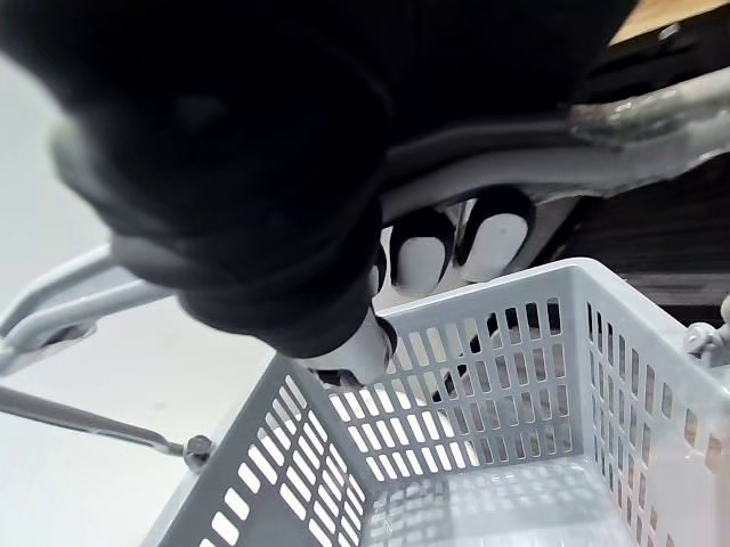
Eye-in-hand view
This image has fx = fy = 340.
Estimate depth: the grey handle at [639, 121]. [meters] Around 0.093m.
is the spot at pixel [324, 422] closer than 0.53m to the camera Yes.
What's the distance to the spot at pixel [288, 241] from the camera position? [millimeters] Around 65mm.
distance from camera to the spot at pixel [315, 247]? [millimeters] Around 70mm.
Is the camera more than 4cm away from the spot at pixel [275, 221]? Yes.
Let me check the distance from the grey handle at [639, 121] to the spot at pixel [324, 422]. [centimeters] Around 32.3cm.
